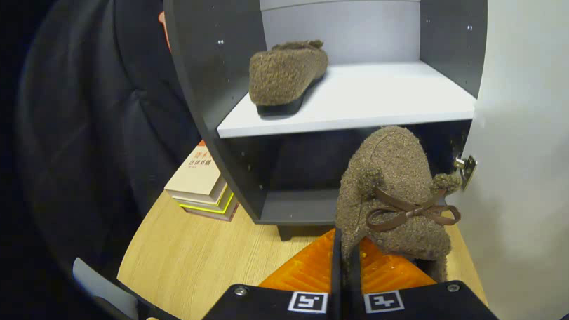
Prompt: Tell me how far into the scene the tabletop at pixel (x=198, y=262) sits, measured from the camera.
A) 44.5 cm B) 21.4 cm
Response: A)

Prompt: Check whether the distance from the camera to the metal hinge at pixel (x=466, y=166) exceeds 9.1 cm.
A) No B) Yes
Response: B)

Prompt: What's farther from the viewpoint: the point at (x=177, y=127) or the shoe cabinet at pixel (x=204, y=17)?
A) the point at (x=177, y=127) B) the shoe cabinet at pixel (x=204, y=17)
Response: A)

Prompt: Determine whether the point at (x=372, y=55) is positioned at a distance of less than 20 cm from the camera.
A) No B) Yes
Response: A)

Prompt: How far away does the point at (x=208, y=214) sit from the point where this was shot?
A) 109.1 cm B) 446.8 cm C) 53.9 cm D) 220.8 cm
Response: C)

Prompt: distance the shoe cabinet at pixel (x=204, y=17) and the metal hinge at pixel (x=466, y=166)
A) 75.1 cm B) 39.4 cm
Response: B)

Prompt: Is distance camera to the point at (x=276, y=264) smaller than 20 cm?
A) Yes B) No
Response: B)

